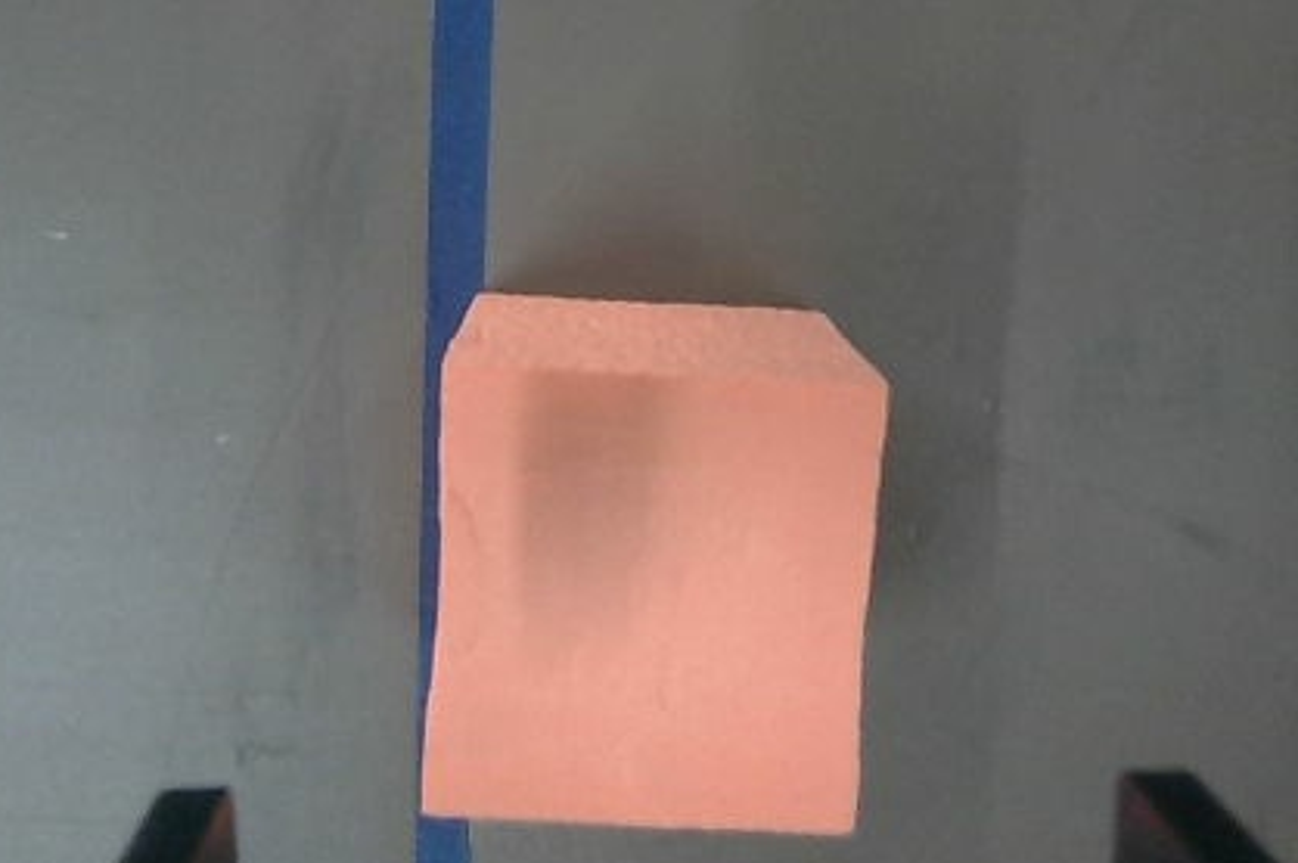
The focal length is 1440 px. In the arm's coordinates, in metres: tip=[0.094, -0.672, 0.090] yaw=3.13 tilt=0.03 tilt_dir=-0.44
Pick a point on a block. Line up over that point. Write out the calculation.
Block: at (659, 467)
Going straight down, the gripper lands at: (657, 702)
Gap right in the image ~ 0.001 m
Gap up in the image ~ 0.032 m
Image right, in the arm's axes = (cos(yaw), sin(yaw)) = (cos(3.13), sin(3.13)) = (-1.000, 0.012)
Image up, in the arm's axes = (-sin(yaw), cos(yaw)) = (-0.012, -1.000)
Move = gap right * image right + gap up * image up = 0.001 * (-1.000, 0.012) + 0.032 * (-0.012, -1.000) = (-0.001, -0.032) m
Target = tip + move = (0.094, -0.672) + (-0.001, -0.032) = (0.093, -0.704) m
Length of the move = sqrt((-0.001)**2 + (-0.032)**2) = 0.032 m
Lined up already (within 0.02 m)? 0.032 >= 0.02, so no
